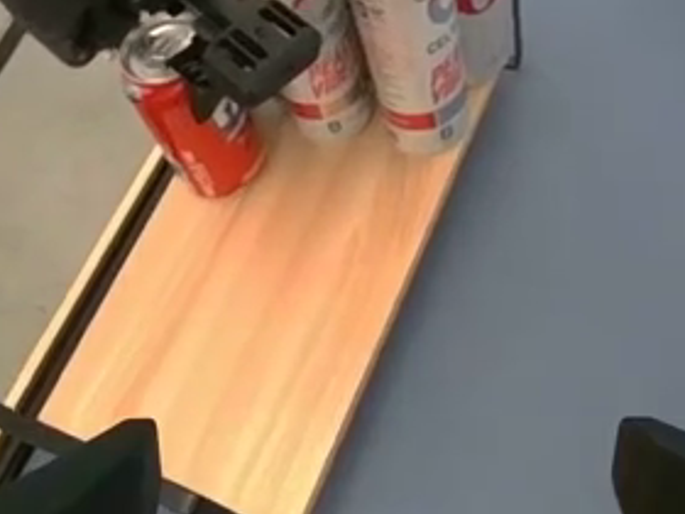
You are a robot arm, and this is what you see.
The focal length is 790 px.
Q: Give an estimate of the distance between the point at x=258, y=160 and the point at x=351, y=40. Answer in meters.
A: around 0.106 m
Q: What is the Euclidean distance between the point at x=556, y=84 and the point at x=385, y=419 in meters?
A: around 0.290 m
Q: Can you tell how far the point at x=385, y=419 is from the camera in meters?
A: around 0.507 m
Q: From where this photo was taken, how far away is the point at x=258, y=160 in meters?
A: around 0.564 m
